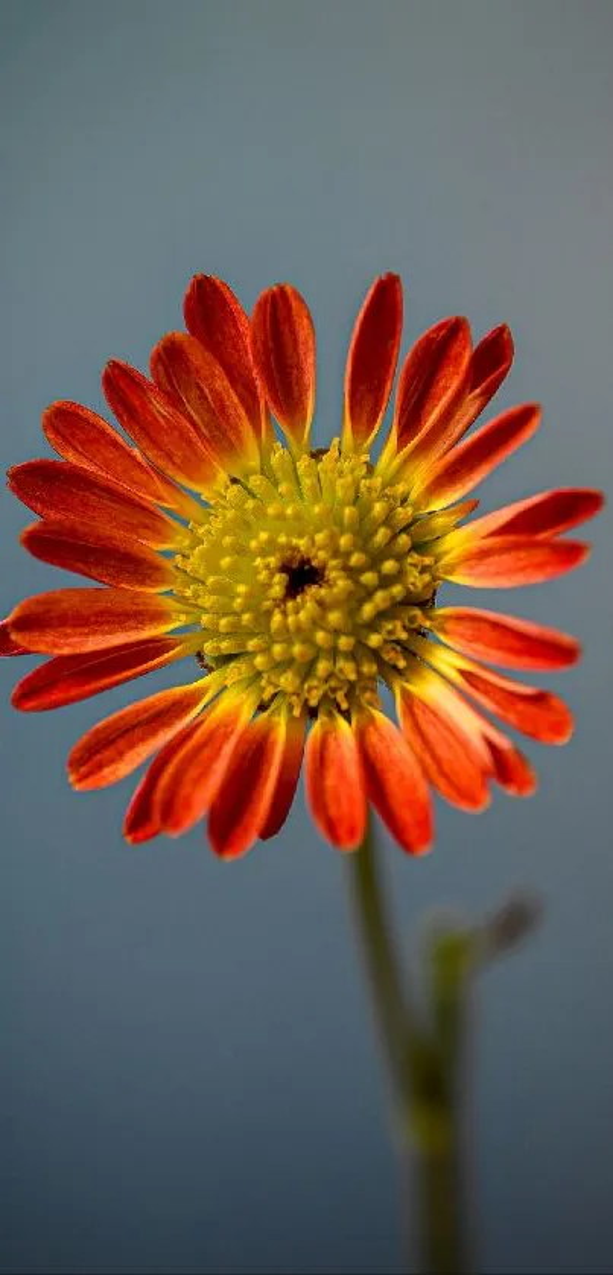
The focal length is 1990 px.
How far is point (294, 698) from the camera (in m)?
0.132
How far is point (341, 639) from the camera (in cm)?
13.3
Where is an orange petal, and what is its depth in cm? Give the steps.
Pixel: (95, 672)
Endpoints: (11, 698), (195, 642)
Span in the image = √((195 − 11)² + (698 − 642)²) = 192 px
Physical span ≈ 1.3 cm
Depth = focal length × physical span ÷ span in the image = 1990 × 1.3 ÷ 192 = 13.5 cm
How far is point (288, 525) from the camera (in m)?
0.140
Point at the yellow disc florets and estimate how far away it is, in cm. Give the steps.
Pixel: (309, 578)
Endpoints: (303, 456), (315, 708)
Span in the image = √((315 − 303)² + (708 − 456)²) = 252 px
Physical span ≈ 1.7 cm
Depth = focal length × physical span ÷ span in the image = 1990 × 1.7 ÷ 252 = 13.4 cm
